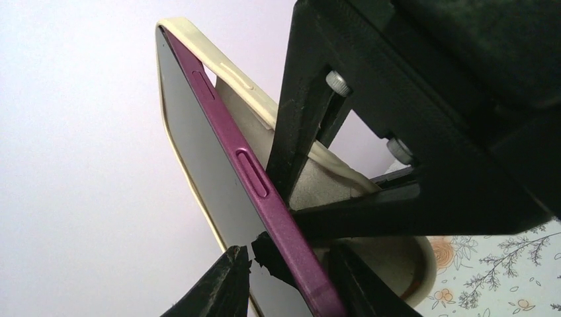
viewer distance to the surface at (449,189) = 5.4 centimeters
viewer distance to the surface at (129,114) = 32.6 centimeters
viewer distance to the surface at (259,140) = 11.3 centimeters
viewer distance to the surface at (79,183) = 31.2 centimeters
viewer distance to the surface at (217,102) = 11.0 centimeters
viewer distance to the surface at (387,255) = 9.5 centimeters
